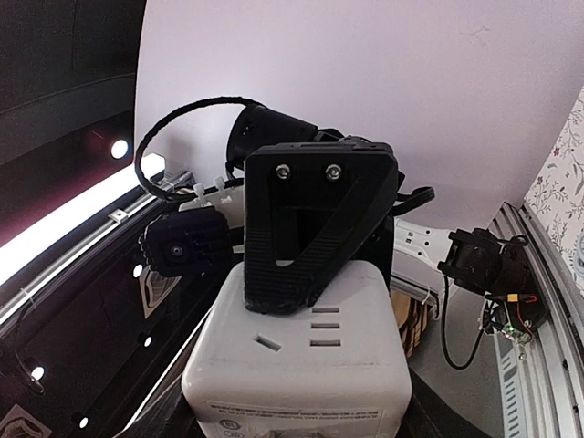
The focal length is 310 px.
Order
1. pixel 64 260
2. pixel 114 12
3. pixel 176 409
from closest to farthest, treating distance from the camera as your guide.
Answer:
1. pixel 176 409
2. pixel 64 260
3. pixel 114 12

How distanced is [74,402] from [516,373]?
4149mm

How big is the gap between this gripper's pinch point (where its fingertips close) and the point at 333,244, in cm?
4.6

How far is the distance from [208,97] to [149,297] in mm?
3428

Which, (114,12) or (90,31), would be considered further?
(114,12)

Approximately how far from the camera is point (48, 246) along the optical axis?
0.43 m

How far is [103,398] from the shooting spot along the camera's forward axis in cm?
296.0

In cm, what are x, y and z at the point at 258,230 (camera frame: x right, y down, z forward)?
(-1.2, 0.4, 10.4)

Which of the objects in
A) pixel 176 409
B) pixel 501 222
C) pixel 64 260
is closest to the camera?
pixel 176 409

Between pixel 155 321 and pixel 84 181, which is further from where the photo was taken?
pixel 155 321

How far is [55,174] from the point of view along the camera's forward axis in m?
2.29

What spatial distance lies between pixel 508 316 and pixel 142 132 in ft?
3.10

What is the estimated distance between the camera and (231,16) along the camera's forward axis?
22.22 inches

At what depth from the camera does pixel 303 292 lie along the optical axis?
85 millimetres

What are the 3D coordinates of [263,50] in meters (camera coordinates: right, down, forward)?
(-0.063, -0.347, 0.584)

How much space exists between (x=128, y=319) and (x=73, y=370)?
1033mm

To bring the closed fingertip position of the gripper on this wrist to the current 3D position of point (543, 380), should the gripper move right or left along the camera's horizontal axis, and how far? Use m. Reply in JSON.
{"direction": "right", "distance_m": 0.308}

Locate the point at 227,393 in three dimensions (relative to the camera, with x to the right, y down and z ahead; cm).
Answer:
(-1.5, 4.1, 6.3)

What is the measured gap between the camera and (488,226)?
596 mm

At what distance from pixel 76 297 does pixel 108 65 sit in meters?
2.40

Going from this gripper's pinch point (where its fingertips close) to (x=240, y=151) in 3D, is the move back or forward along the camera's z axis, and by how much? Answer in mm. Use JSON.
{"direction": "forward", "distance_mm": 136}

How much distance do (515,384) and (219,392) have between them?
443 mm

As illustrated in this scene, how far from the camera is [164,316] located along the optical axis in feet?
13.41

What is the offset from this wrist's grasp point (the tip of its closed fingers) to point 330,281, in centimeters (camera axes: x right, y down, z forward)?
(1.0, -3.3, 0.0)

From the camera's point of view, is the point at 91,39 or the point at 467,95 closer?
the point at 467,95

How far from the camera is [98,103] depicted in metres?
2.42

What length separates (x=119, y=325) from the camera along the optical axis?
3320 mm
